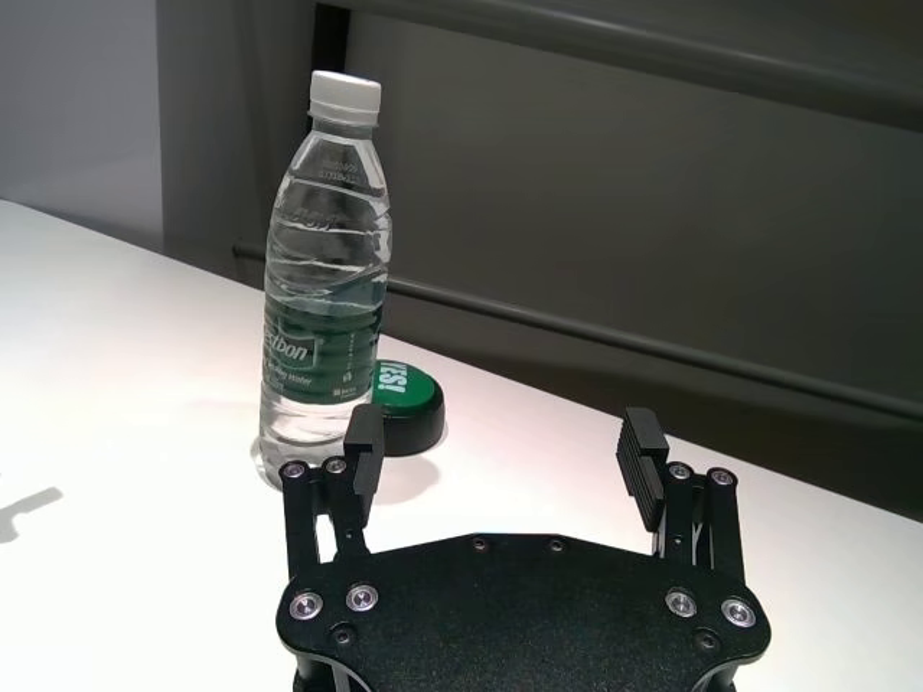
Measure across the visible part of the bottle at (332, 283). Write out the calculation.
True size ≈ 6.1 cm
Edges: (264, 274), (385, 290)
Size in the image = sqrt((385 - 264)^2 + (290 - 274)^2) = 122 px
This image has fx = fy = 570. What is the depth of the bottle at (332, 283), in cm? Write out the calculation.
Distance from the camera = focal length * true size / size in the image = 570 * 6.1 / 122 = 28.5 cm
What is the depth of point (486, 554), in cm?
11.2
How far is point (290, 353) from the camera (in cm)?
28.9
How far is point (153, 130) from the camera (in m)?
0.584
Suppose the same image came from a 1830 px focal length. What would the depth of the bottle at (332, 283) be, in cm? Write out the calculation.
Distance from the camera = focal length * true size / size in the image = 1830 * 6.1 / 122 = 91.5 cm
